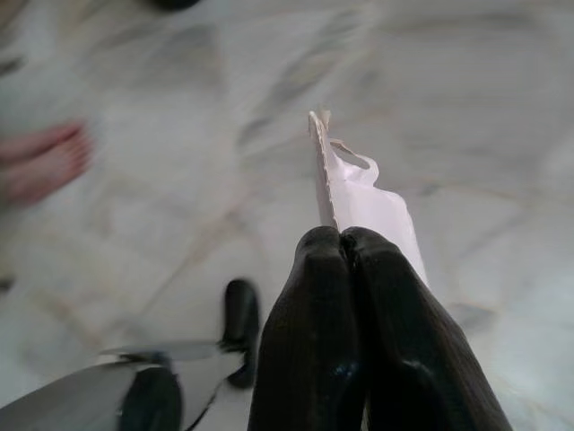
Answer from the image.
1. Which is closest to the camera between the surface at 559,27 and the surface at 63,21?
a. the surface at 63,21
b. the surface at 559,27
b
2. Could you estimate how far the surface at 477,127 is from the camera?
a. 286.2 centimetres
b. 151.3 centimetres
c. 42.3 centimetres
d. 80.0 centimetres
d
3. camera-to-surface at 204,114 minus camera-to-surface at 505,241?
a. 19.6 centimetres
b. 9.8 centimetres
c. 13.9 centimetres
a
4. Please tell me the depth of the surface at 352,46 as seen from the camera.
a. 81.3 centimetres
b. 154.4 centimetres
a
5. Range to the surface at 162,100?
a. 87.2 centimetres
b. 57.9 centimetres
a
